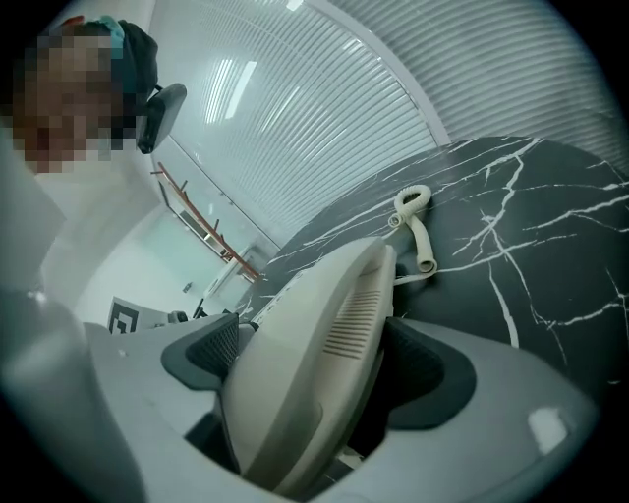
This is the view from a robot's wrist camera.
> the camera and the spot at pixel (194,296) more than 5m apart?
no
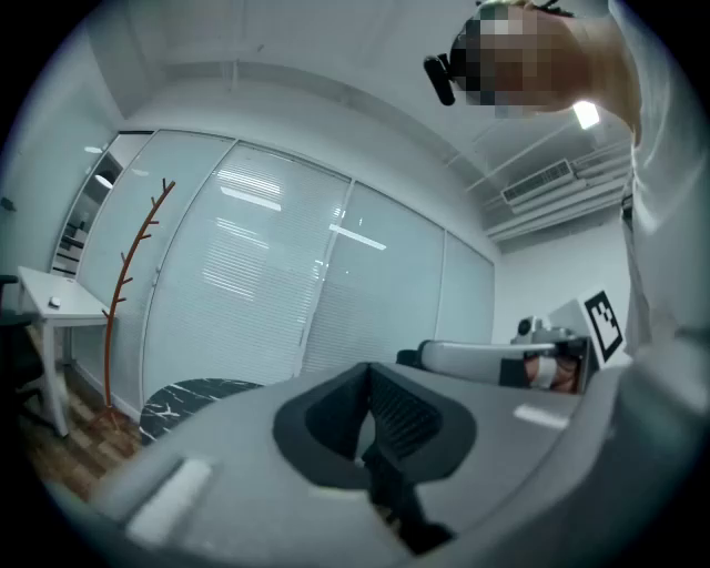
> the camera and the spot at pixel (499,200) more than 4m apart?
no
